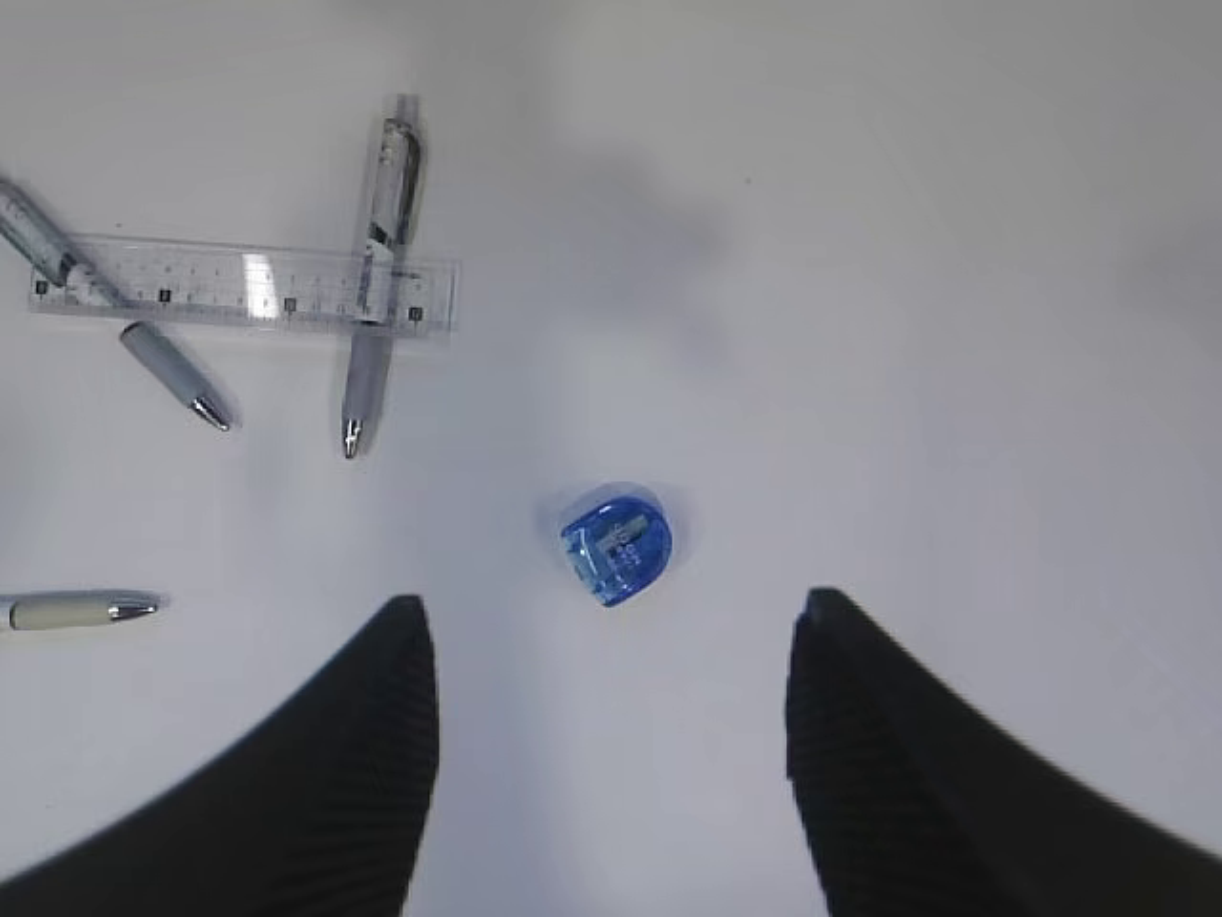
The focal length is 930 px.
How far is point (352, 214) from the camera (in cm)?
38.9
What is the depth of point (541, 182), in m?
0.389
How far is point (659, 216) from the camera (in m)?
0.387
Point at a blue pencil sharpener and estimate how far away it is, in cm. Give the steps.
Position in the image: (617, 545)
Edges: (577, 574), (663, 520)
Span in the image = sqrt((663 - 577)**2 + (574 - 520)**2) = 102 px
Real span ~ 3.9 cm
Distance from the camera = focal length * real span / span in the image = 930 * 3.9 / 102 = 35.6 cm
